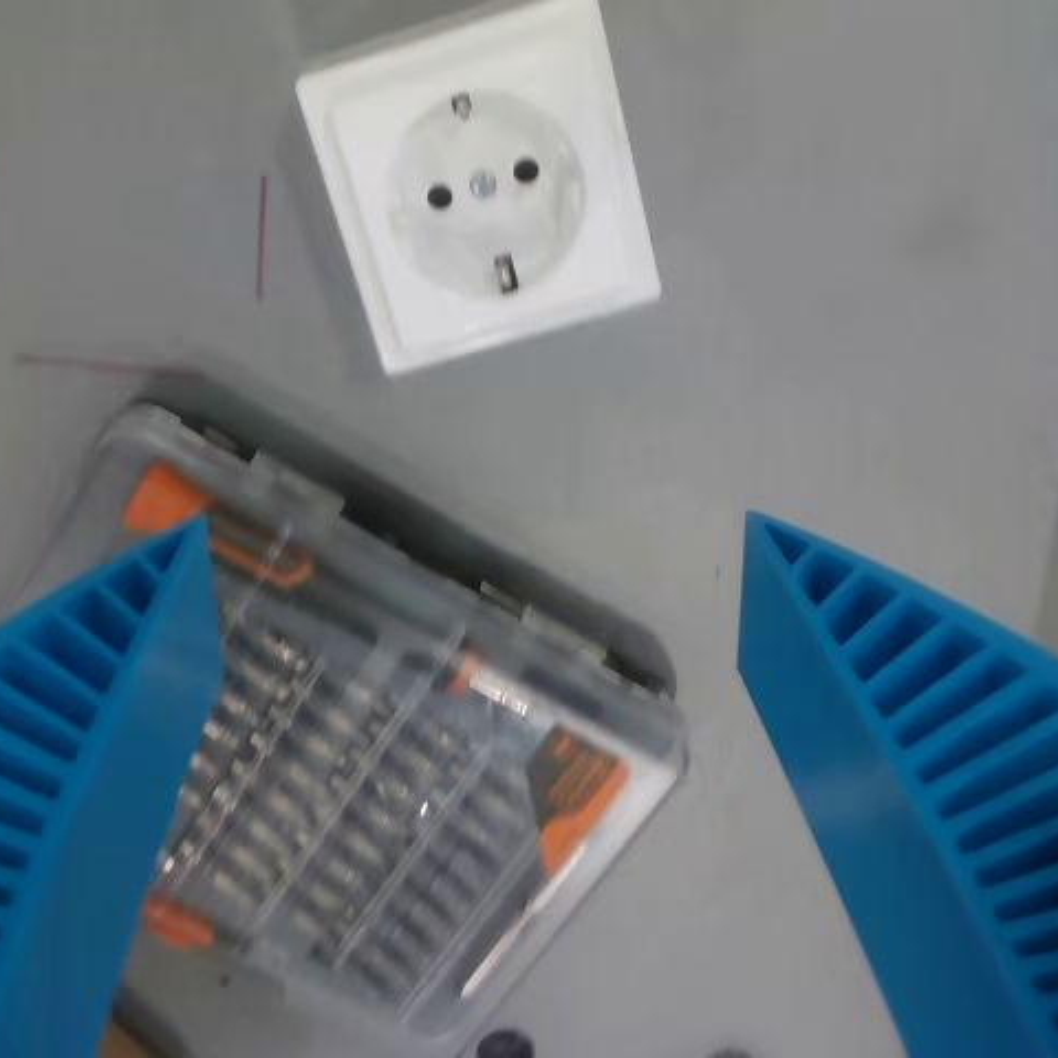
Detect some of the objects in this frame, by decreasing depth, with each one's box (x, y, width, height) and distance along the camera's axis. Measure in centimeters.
clear plastic screwdriver set: [31, 397, 654, 657], 35.3 cm
white power socket: [298, 0, 361, 375], 28.4 cm

